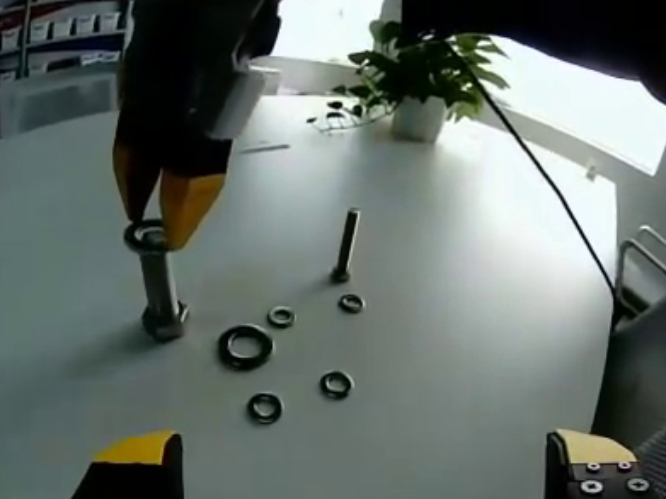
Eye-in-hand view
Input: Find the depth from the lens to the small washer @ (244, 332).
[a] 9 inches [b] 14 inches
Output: [a] 9 inches
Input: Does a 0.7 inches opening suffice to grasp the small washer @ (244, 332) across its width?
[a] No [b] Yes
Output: [a] No
